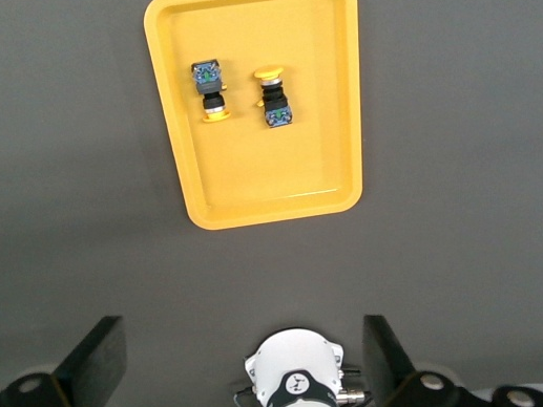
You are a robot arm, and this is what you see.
| the point at <167, 106> to the yellow tray at <270, 191> straight line | 202 mm |
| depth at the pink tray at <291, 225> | pink tray not found |
